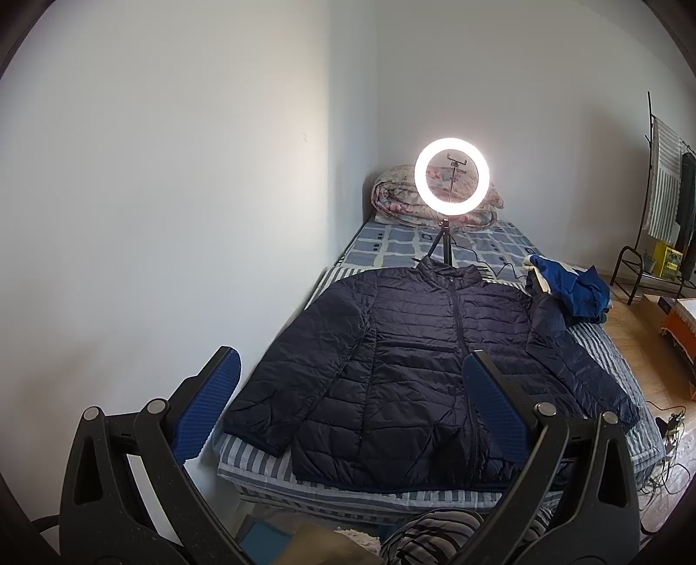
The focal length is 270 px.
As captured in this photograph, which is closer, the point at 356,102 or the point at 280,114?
the point at 280,114

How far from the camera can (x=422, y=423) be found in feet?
1.248

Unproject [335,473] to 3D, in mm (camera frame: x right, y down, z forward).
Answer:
(-19, 304, 332)

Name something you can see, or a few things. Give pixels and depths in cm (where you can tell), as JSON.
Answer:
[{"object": "dark navy quilted jacket", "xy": [418, 361], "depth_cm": 54.0}, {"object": "tripod", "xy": [451, 183]}, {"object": "striped bed", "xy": [609, 357]}]

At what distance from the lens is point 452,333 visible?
0.625 meters

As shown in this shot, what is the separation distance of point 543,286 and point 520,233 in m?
0.984

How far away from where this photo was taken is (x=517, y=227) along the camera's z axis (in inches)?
67.50

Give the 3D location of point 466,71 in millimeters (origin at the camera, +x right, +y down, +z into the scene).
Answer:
(804, -1389, 1279)

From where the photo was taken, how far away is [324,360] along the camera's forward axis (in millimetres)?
536

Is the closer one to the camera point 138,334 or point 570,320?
point 138,334

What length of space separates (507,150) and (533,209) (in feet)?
1.621

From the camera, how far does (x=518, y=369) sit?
0.492 meters

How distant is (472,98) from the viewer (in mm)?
1373

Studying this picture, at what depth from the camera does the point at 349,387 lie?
1.613 feet

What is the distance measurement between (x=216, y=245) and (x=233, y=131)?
0.642 feet

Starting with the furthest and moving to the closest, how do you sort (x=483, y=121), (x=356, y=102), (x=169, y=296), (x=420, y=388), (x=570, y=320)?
(x=483, y=121), (x=356, y=102), (x=570, y=320), (x=420, y=388), (x=169, y=296)

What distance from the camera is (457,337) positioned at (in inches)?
24.61

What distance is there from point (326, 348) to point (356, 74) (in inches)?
46.36
